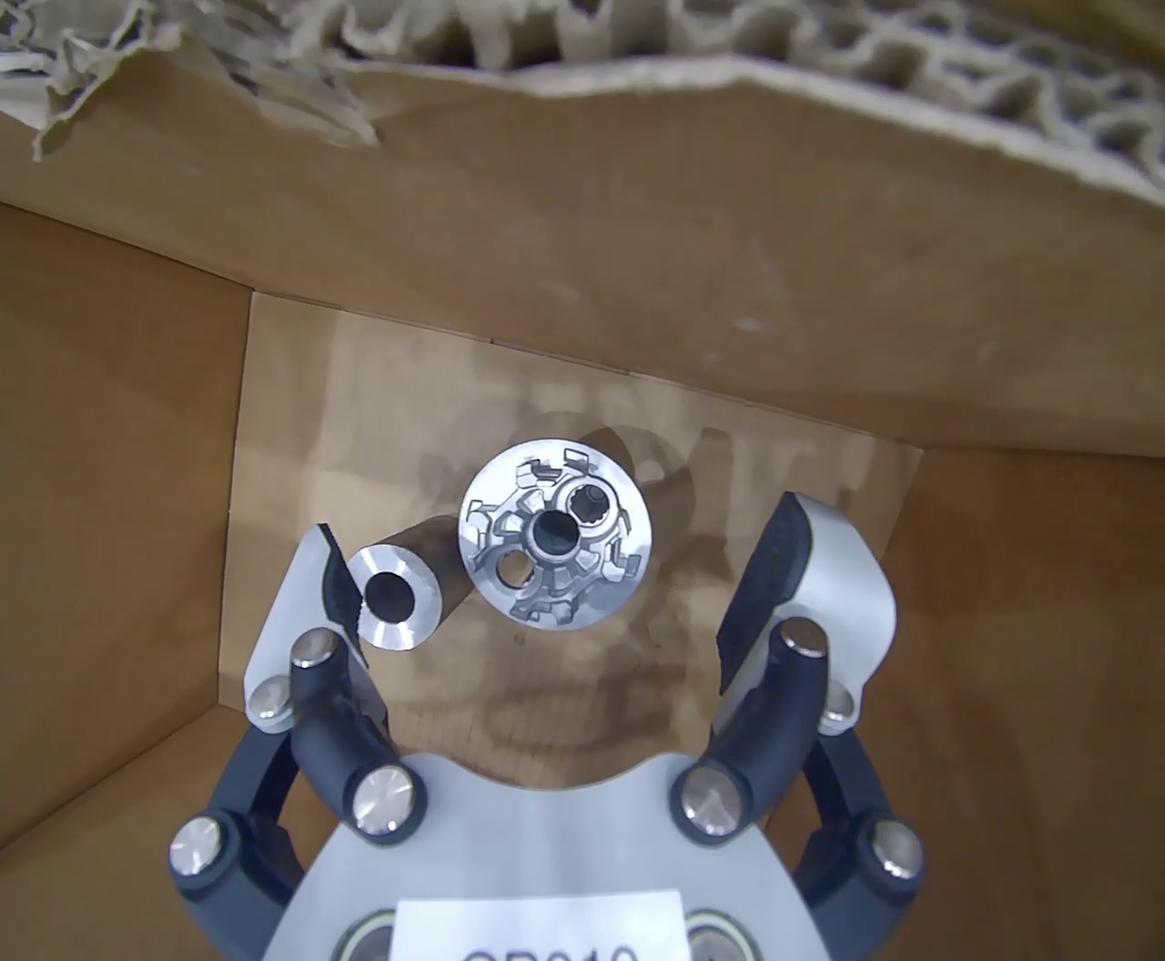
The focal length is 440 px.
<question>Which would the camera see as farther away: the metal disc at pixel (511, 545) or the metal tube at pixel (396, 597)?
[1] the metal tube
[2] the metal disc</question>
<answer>1</answer>
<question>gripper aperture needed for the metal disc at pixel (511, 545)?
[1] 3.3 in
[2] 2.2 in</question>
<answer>2</answer>
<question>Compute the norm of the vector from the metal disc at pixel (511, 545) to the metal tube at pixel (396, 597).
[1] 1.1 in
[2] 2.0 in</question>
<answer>2</answer>
